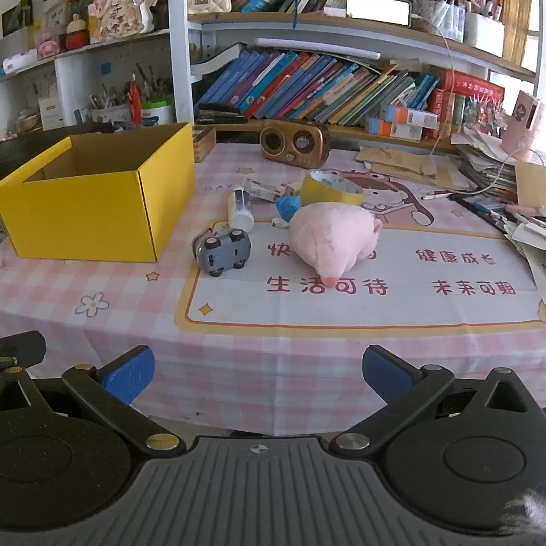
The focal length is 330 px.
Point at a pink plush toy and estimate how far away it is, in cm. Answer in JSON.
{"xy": [332, 236], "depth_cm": 30.6}
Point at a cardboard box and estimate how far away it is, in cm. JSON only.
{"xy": [99, 197], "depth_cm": 31.1}
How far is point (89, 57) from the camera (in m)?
0.78
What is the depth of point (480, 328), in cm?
28.1
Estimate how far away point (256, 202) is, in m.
0.48
